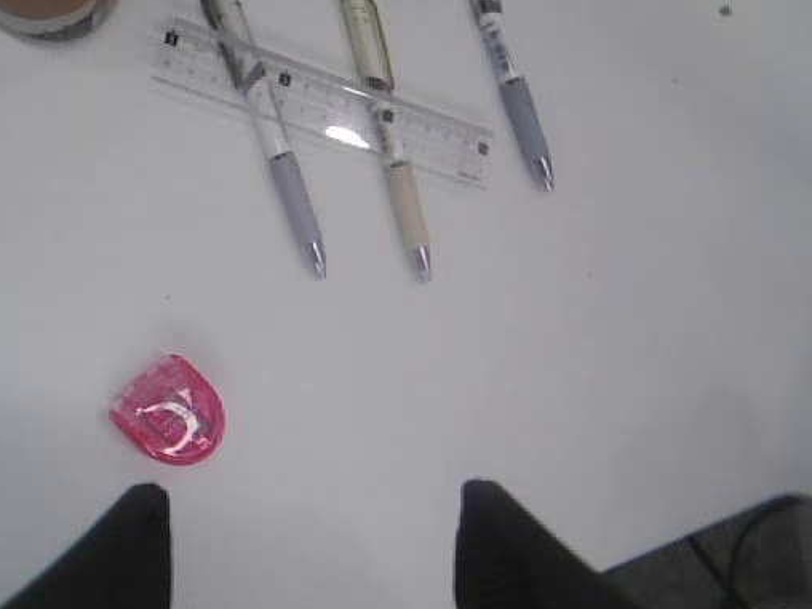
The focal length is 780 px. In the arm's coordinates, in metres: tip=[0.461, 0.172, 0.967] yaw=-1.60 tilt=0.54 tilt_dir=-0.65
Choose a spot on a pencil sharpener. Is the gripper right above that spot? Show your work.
Pencil sharpener: pixel (170, 413)
Where the gripper would land: (144, 446)
Error right in the picture ≈ 0.010 m
Error up in the picture ≈ 0.012 m
Picture right, in the arm's axes = (cos(yaw), sin(yaw)) = (cos(-1.60), sin(-1.60)) = (-0.029, -1.000)
Picture up, in the arm's axes = (-sin(yaw), cos(yaw)) = (1.000, -0.029)
Move = error right × picture right + error up × picture up = 0.010 × (-0.029, -1.000) + 0.012 × (1.000, -0.029) = (0.012, -0.010) m
New position = tip + move = (0.461, 0.172) + (0.012, -0.010) = (0.473, 0.162) m
Length of the move = √(0.012² + (-0.010)²) = 0.016 m
Lined up (within 0.02 m)? 0.016 < 0.02, so yes
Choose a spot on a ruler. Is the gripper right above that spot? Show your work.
Ruler: pixel (330, 106)
Where the gripper would land: (144, 446)
Error right in the picture ≈ 0.081 m
Error up in the picture ≈ 0.148 m
Picture right, in the arm's axes = (cos(yaw), sin(yaw)) = (cos(-1.60), sin(-1.60)) = (-0.029, -1.000)
Picture up, in the arm's axes = (-sin(yaw), cos(yaw)) = (1.000, -0.029)
Move = error right × picture right + error up × picture up = 0.081 × (-0.029, -1.000) + 0.148 × (1.000, -0.029) = (0.146, -0.085) m
New position = tip + move = (0.461, 0.172) + (0.146, -0.085) = (0.607, 0.087) m
Length of the move = √(0.146² + (-0.085)²) = 0.169 m
Lined up (within 0.02 m)? 0.169 ≥ 0.02, so no
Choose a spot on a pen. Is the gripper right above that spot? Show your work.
Pen: pixel (221, 2)
Where the gripper would land: (144, 446)
Error right in the picture ≈ 0.031 m
Error up in the picture ≈ 0.186 m
Picture right, in the arm's axes = (cos(yaw), sin(yaw)) = (cos(-1.60), sin(-1.60)) = (-0.029, -1.000)
Picture up, in the arm's axes = (-sin(yaw), cos(yaw)) = (1.000, -0.029)
Move = error right × picture right + error up × picture up = 0.031 × (-0.029, -1.000) + 0.186 × (1.000, -0.029) = (0.185, -0.036) m
New position = tip + move = (0.461, 0.172) + (0.185, -0.036) = (0.646, 0.136) m
Length of the move = √(0.185² + (-0.036)²) = 0.188 m
Lined up (within 0.02 m)? 0.188 ≥ 0.02, so no
